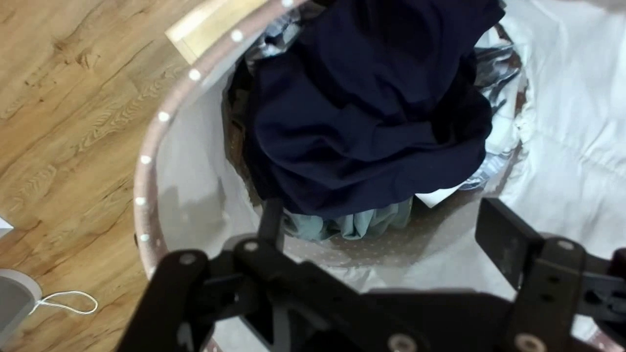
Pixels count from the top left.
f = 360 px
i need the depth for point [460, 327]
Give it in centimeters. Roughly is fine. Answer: It's 8 centimeters away.
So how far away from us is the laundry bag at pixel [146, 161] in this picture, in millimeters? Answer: Its depth is about 178 millimeters.
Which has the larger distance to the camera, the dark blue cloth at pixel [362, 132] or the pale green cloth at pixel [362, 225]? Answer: Farther: the pale green cloth
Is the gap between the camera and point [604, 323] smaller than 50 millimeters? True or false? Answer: false
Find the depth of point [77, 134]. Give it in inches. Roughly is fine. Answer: I'd say 46 inches.
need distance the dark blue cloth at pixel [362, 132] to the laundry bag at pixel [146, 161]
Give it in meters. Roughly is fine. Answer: I get 0.15 meters.
